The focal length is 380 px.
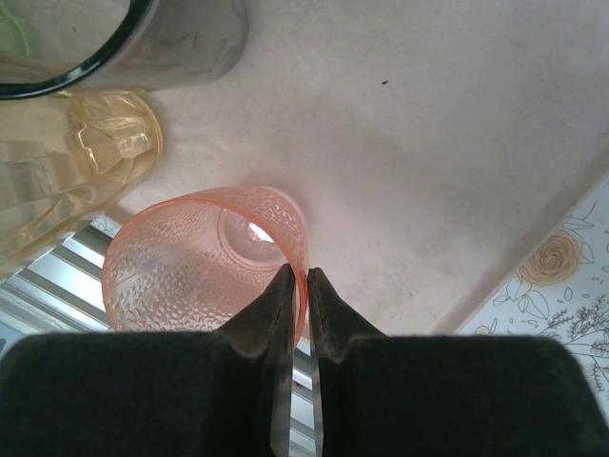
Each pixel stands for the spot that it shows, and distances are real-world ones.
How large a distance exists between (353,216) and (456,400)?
0.199 metres

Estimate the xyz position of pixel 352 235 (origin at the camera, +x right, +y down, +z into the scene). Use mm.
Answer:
(29, 5, 233)

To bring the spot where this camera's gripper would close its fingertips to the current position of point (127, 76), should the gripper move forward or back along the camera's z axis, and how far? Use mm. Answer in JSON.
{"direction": "back", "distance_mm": 52}

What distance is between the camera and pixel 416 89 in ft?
0.675

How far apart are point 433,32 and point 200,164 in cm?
14.9

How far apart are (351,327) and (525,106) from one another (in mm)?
187

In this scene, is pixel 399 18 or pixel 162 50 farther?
pixel 399 18

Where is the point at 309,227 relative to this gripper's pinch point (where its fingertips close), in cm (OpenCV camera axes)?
(0.4, -1.9, 8.3)

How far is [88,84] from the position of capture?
8.4cm

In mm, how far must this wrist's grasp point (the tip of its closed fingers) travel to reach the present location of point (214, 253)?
69

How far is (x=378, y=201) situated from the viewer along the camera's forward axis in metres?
0.226

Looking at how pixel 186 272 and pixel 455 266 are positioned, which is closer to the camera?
pixel 186 272

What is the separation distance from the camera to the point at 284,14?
19.8 centimetres

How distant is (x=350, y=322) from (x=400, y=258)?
0.507ft

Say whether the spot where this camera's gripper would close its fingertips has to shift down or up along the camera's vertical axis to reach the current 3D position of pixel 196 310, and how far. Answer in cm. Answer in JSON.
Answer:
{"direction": "down", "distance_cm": 2.0}

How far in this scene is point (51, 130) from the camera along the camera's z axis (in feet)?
0.391

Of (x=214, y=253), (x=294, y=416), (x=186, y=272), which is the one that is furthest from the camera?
(x=294, y=416)

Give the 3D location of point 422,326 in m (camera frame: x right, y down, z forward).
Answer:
(0.078, 0.066, 0.250)

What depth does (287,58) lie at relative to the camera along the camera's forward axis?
20.4cm

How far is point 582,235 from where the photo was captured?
0.755ft

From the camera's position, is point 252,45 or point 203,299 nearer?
point 203,299

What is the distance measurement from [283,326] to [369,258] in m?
0.144

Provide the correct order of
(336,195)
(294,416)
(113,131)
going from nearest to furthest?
1. (113,131)
2. (336,195)
3. (294,416)

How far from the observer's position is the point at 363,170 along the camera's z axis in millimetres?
221

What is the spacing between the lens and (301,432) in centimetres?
28.8

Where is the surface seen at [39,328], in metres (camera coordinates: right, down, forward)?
(-0.194, 0.074, 0.269)

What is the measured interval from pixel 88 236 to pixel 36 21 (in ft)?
0.414
